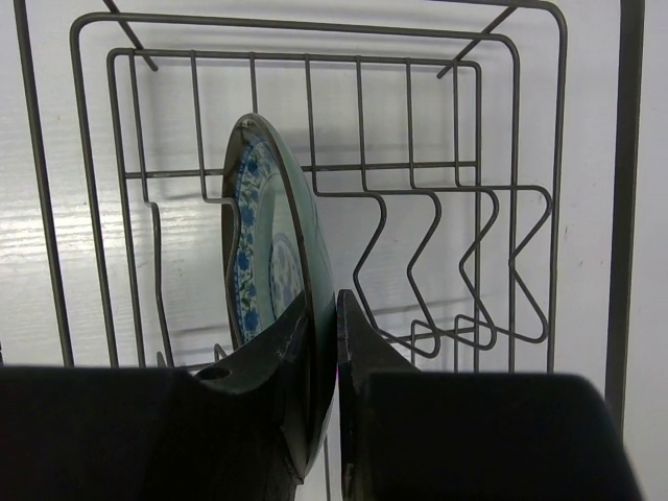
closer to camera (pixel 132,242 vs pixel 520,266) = pixel 132,242
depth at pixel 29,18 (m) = 0.208
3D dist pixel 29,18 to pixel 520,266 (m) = 0.332
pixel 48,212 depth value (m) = 0.213
